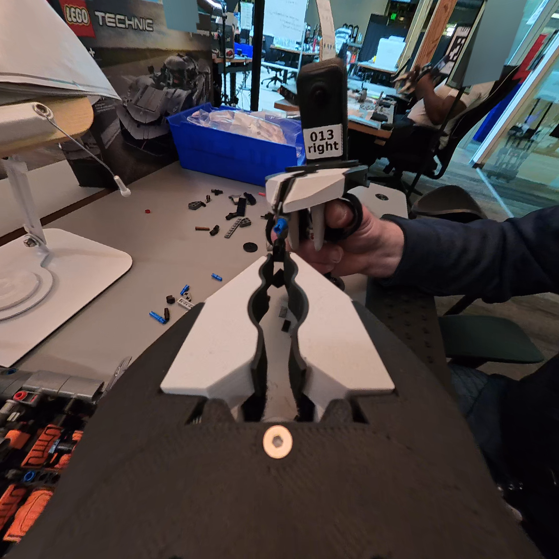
Say the depth of point 333,312. Tell me briefly.
89 millimeters, roughly.
Which is nearer to us in this shot, point 306,52 or point 396,348? Tell me briefly.
Point 396,348.
Check which of point 189,360 and point 236,129 is farther from the camera. Tell me briefly.
Point 236,129, by depth.
Find the distance between point 189,360 and point 266,33. Tell me briefly.
Around 6311 millimeters, point to point.
